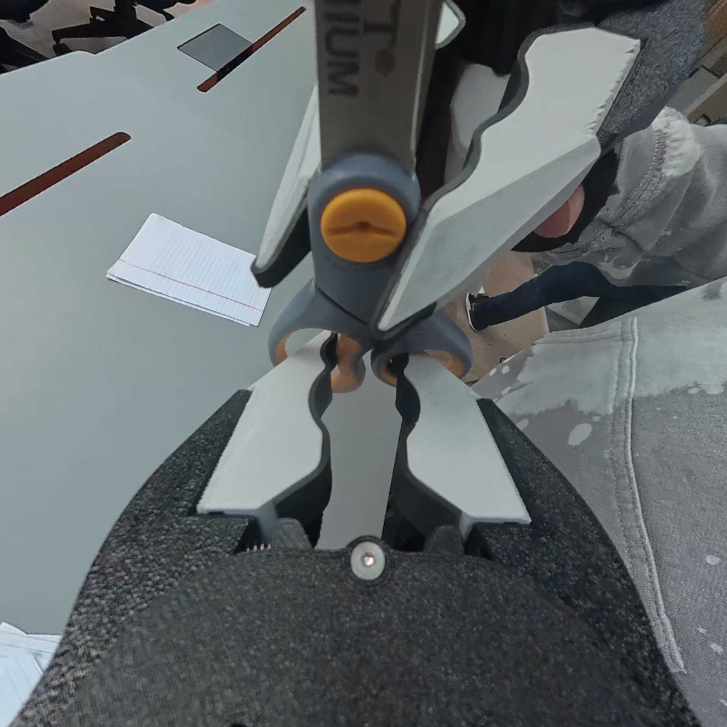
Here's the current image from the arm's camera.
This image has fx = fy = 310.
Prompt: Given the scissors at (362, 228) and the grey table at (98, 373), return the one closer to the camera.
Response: the scissors

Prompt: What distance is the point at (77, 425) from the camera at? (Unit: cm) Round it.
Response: Its depth is about 31 cm.

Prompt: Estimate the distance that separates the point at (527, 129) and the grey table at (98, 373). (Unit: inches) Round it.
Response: roughly 17 in

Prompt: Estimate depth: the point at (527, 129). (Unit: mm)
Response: Estimated at 68 mm.

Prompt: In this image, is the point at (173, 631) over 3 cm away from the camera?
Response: Yes

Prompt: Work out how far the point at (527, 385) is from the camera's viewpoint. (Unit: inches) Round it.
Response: 13 in or so.

